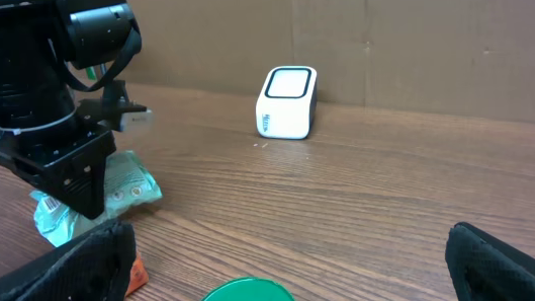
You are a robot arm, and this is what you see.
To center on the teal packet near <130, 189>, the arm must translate left.
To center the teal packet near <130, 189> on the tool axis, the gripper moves 17.6 centimetres left and 14.8 centimetres down.
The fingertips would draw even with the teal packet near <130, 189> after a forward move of 21.8 centimetres.
